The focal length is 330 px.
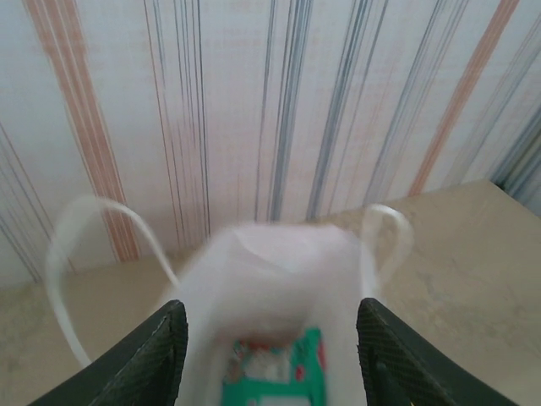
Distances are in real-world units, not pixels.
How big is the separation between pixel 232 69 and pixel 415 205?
523 mm

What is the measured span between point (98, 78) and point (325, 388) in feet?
1.36

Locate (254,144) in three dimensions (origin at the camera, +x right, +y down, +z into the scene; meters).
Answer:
(-0.020, -0.087, 0.505)

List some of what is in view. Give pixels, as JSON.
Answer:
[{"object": "teal packet", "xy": [275, 372]}]

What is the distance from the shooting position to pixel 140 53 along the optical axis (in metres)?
0.37

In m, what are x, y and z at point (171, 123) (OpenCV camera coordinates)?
(-0.127, -0.102, 0.436)

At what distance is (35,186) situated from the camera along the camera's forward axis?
0.42 meters

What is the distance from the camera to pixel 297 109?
49.3 centimetres

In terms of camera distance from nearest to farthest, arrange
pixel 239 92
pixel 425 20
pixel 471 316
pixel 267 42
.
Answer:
pixel 267 42 → pixel 239 92 → pixel 425 20 → pixel 471 316

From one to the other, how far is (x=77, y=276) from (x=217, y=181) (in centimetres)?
27.7

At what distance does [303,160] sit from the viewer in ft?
1.86

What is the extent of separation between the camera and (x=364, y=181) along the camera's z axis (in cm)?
66.4

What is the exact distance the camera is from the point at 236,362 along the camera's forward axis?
41.3cm

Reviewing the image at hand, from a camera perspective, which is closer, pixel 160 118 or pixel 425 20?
pixel 160 118

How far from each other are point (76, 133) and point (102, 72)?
0.278 ft

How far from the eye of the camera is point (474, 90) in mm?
607

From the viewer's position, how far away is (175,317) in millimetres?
87
